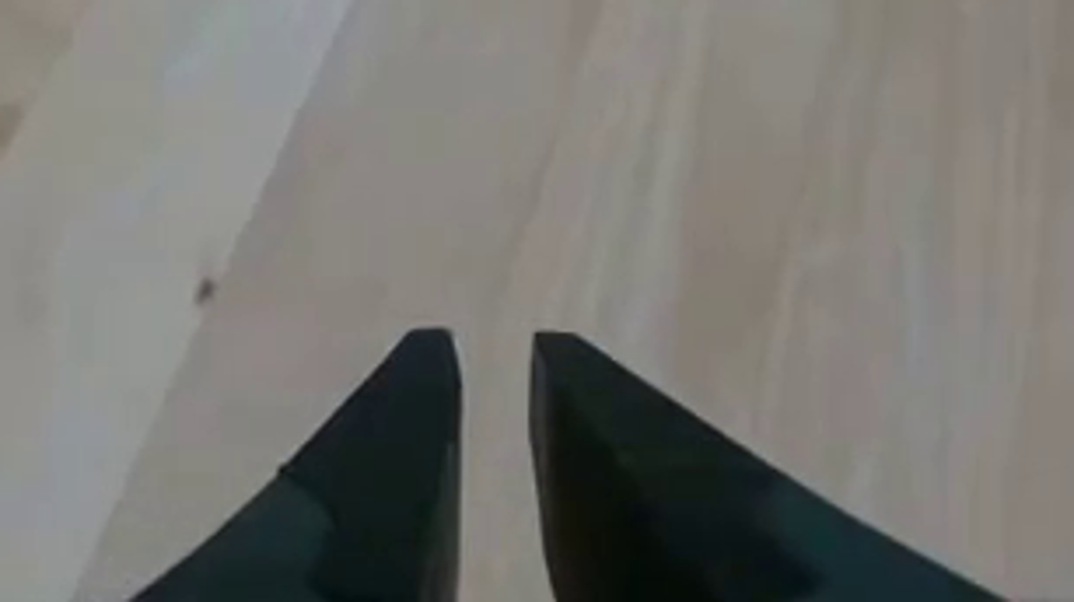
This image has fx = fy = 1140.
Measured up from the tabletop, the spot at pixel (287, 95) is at 0.000 m.
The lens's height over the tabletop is 0.184 m.
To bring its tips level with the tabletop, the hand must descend 0.079 m.
